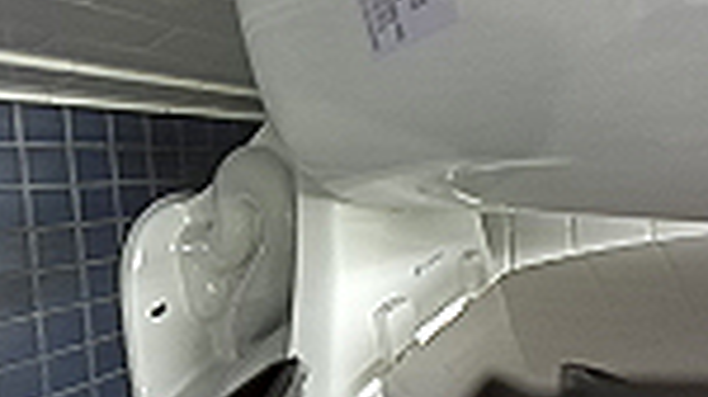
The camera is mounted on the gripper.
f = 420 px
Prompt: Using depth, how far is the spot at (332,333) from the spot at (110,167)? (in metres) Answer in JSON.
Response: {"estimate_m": 0.448}

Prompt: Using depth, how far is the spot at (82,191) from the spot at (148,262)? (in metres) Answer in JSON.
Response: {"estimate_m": 0.125}

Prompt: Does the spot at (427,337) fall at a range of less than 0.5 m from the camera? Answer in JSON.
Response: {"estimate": true}

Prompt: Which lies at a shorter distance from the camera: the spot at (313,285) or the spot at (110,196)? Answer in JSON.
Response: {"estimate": "spot at (313,285)"}

